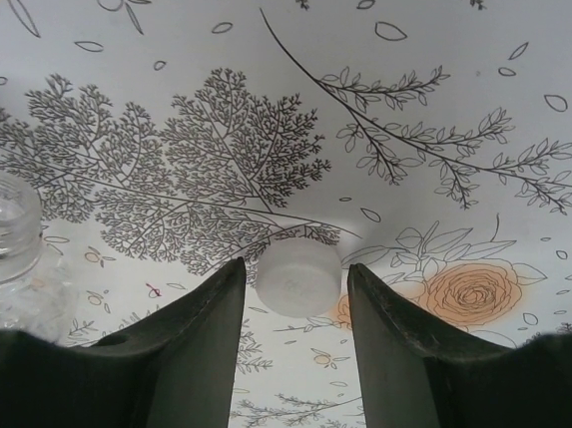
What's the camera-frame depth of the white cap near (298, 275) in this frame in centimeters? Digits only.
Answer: 14.3
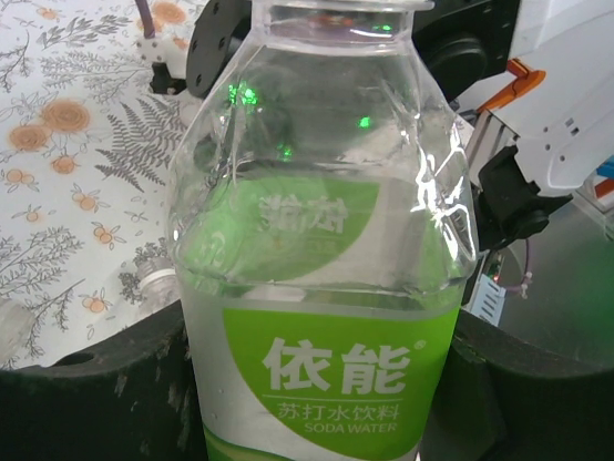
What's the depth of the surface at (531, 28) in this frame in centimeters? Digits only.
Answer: 22.0
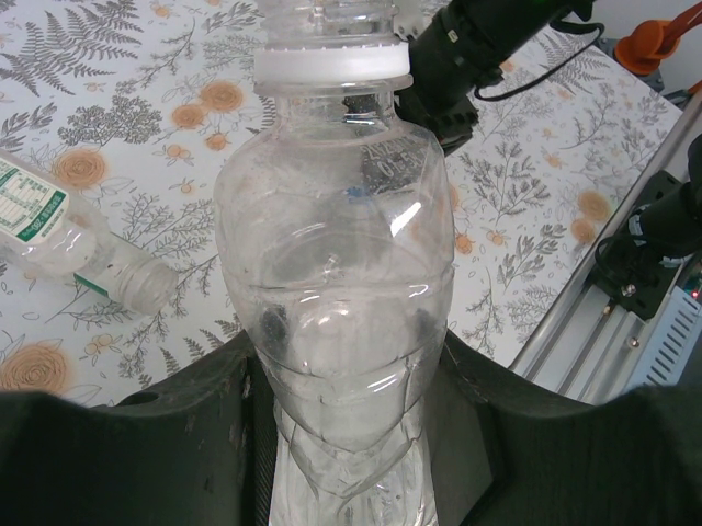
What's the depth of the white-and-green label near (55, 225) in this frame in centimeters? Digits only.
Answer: 28.3
